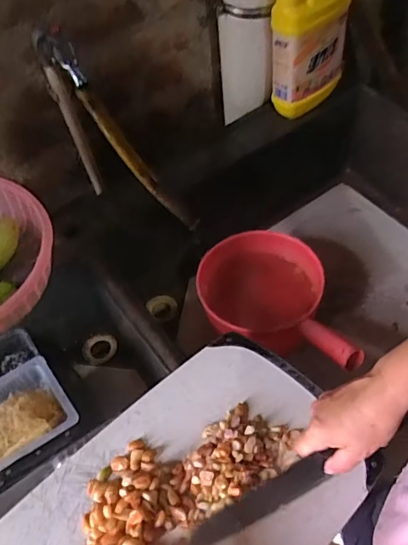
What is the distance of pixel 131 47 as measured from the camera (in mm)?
851

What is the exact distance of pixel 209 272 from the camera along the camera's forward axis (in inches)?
30.20

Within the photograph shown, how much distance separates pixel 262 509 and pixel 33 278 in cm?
42.6

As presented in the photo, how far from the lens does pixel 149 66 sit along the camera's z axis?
0.893 metres

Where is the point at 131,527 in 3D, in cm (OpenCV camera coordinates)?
(-7.4, 26.9, 46.1)

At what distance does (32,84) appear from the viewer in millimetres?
758

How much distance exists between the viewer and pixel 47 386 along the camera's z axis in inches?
25.42

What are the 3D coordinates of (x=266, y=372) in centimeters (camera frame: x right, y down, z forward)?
(8.2, 13.3, 57.7)

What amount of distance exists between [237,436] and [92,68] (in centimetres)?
66.6

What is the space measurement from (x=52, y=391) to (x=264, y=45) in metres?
0.634

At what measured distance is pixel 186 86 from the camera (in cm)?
95.9

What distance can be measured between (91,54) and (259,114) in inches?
11.68

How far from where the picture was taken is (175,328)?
2.882 ft

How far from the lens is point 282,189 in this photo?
92.5 cm

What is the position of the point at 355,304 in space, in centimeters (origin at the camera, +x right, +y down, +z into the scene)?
(27.8, 6.6, 81.8)

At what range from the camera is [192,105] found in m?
0.996
